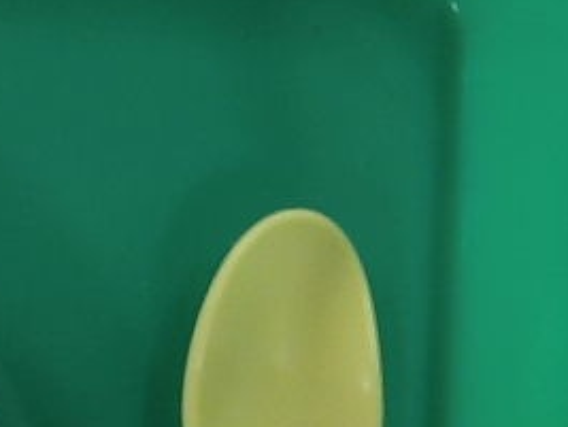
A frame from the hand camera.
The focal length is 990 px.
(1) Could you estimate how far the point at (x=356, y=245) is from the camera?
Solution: 170 millimetres
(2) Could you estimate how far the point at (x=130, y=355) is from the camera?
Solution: 163 millimetres
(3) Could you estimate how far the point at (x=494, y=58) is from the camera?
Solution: 167 millimetres
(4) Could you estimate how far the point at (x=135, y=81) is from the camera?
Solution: 165 millimetres
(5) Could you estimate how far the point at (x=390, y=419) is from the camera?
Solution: 169 millimetres
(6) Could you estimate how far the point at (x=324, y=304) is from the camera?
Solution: 160 millimetres
